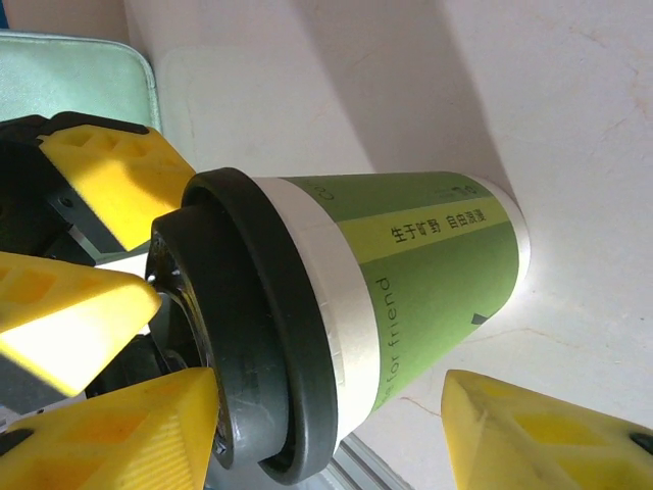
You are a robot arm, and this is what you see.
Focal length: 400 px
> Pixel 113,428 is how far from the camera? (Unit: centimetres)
7.1 cm.
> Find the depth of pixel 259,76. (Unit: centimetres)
28.8 cm.
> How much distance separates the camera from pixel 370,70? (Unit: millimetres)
202 mm.
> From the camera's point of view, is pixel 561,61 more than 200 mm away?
No.
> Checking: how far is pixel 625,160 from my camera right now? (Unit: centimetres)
12.5 cm.
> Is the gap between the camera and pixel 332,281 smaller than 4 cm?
No.
